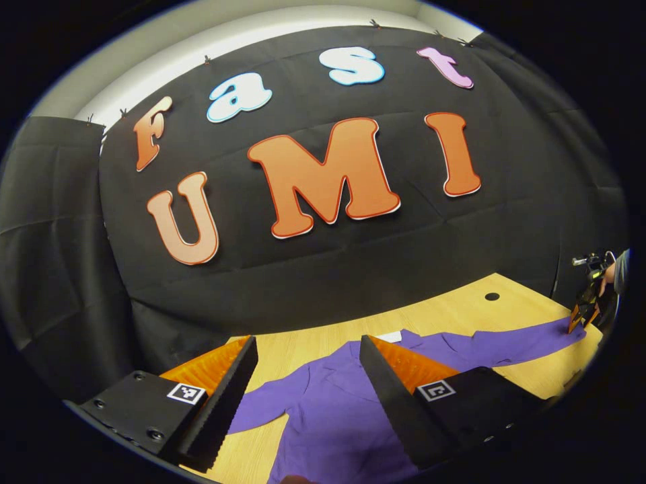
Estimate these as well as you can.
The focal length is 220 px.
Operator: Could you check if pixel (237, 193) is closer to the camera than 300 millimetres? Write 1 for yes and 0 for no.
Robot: 0
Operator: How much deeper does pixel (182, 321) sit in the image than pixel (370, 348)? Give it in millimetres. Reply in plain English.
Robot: Just about 650 millimetres.
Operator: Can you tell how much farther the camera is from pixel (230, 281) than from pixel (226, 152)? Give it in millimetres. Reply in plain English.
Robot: Just about 130 millimetres.
